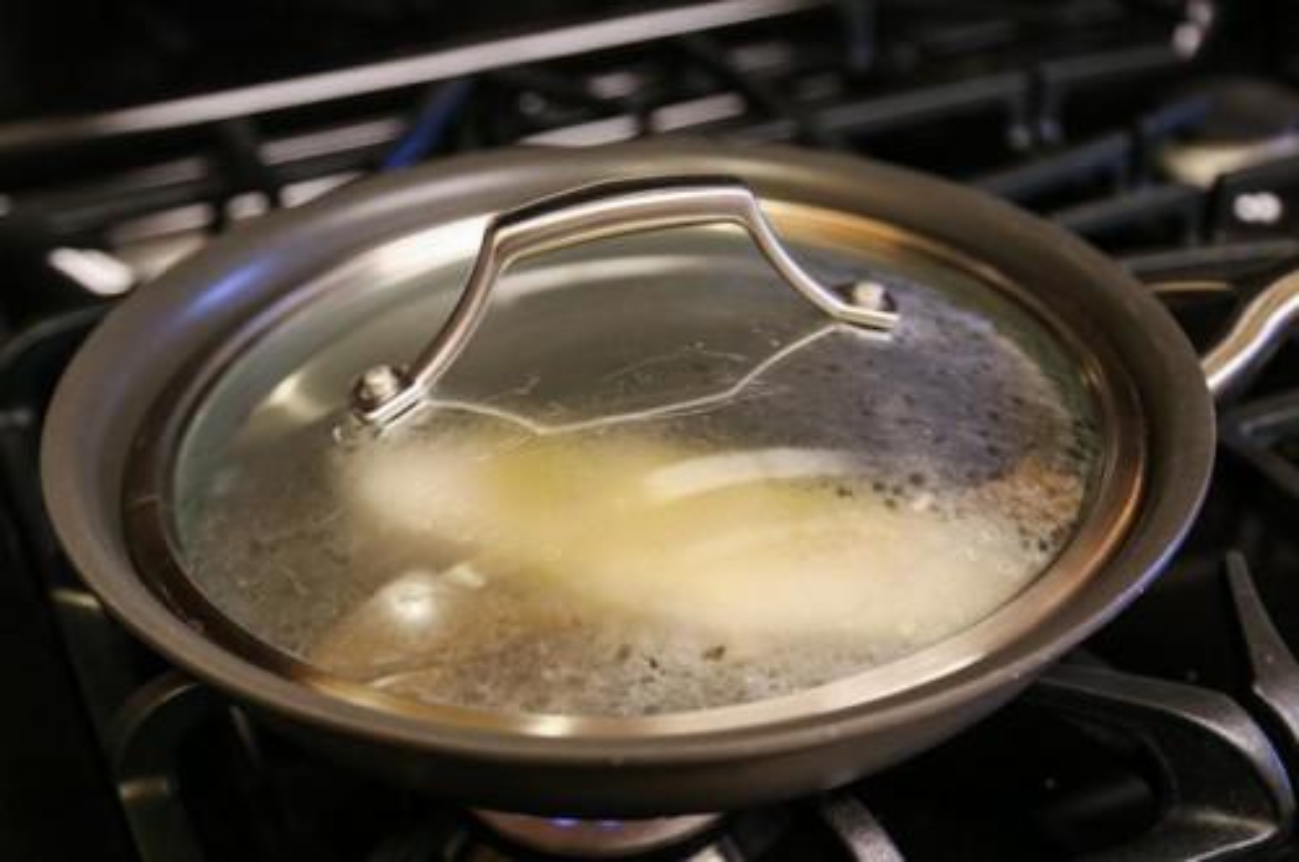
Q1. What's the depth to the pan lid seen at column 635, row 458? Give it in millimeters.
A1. 576 millimeters.

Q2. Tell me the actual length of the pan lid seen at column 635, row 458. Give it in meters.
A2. I'd put the pan lid seen at column 635, row 458 at 0.250 meters.

